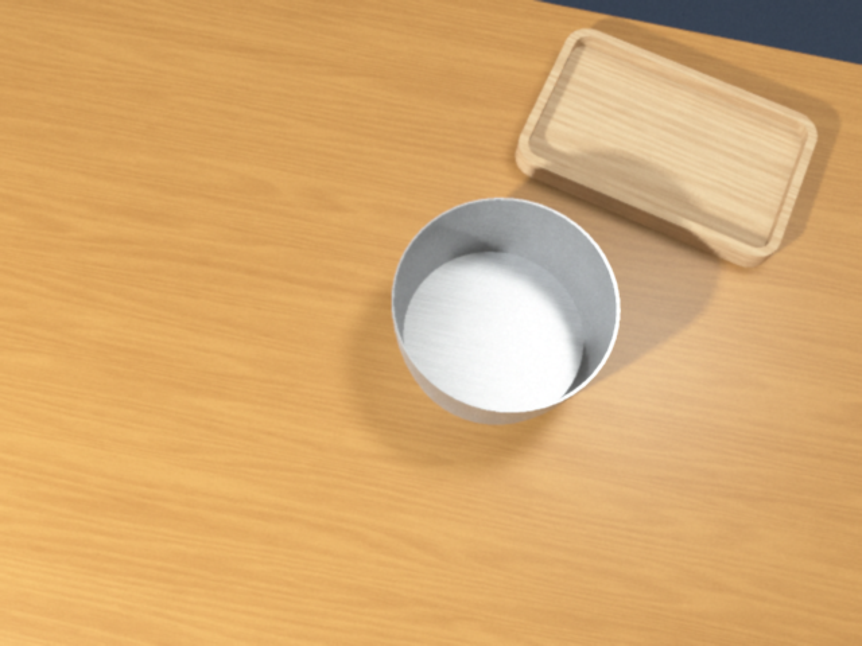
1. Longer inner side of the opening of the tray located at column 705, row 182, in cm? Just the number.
18.8
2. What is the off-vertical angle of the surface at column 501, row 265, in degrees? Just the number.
90
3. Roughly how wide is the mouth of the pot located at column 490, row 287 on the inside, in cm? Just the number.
14.2
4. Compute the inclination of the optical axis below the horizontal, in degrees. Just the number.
70
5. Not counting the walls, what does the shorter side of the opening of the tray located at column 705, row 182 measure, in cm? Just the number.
11.5
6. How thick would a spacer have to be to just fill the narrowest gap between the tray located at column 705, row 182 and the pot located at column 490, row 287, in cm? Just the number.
5.9
